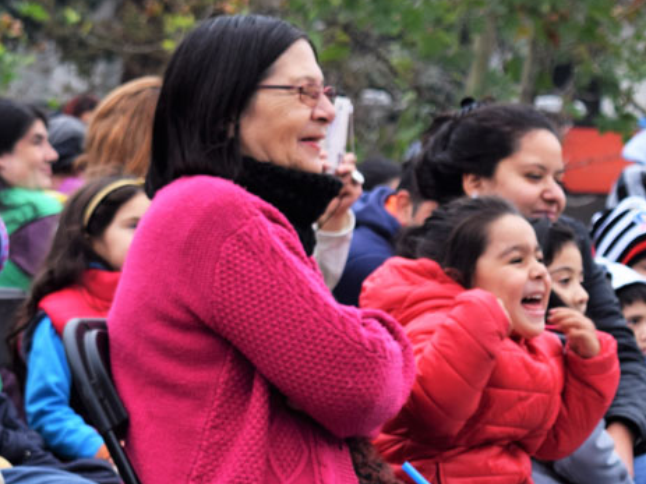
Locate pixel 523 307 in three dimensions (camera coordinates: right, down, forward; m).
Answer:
(0.58, 0.19, 3.55)

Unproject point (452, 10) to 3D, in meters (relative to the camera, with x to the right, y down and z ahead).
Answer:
(0.85, -1.52, 8.03)

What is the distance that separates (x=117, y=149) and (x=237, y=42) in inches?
105

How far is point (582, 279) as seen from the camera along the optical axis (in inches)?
166

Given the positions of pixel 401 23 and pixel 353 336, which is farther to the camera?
pixel 401 23

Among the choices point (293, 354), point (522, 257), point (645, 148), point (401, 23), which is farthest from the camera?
point (401, 23)

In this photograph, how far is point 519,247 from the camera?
3.59 m

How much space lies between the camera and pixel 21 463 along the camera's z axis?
12.9 feet

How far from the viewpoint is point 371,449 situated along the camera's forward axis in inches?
113

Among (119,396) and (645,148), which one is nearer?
(119,396)

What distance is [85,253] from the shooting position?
443 centimetres

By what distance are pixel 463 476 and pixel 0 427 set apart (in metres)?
1.52

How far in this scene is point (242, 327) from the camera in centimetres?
252

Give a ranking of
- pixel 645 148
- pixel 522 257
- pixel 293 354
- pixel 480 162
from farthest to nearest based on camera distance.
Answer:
pixel 645 148 > pixel 480 162 > pixel 522 257 > pixel 293 354

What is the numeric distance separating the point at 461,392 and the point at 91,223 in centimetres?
179

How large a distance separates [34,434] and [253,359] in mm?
1736

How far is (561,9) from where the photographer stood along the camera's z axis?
776 centimetres

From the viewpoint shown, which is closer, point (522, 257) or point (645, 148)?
point (522, 257)

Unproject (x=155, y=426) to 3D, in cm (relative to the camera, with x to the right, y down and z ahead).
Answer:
(-36, 40, 267)

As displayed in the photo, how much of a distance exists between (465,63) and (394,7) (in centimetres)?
68

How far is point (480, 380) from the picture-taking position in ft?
10.4

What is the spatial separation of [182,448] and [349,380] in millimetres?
390

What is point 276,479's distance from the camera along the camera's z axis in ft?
8.47
